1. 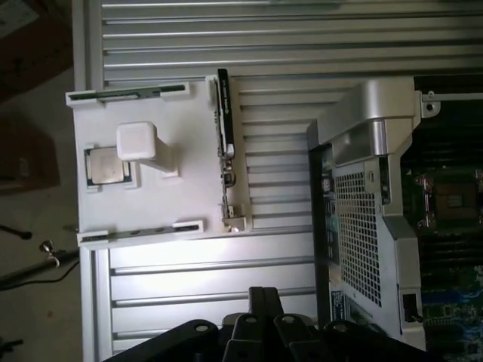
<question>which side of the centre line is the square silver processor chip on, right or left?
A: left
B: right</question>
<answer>A</answer>
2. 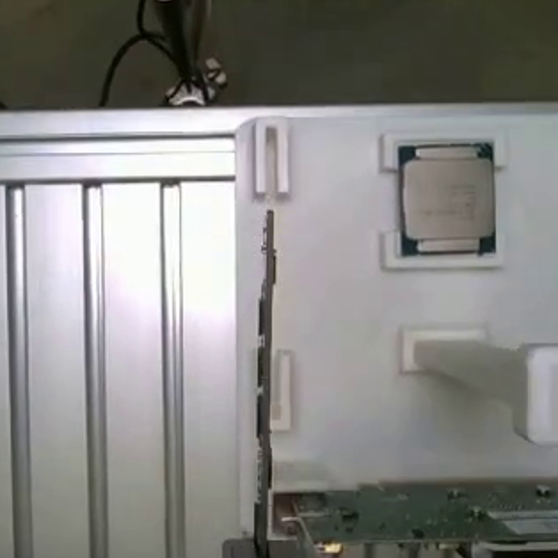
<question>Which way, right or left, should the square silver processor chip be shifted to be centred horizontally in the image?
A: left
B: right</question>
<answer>A</answer>
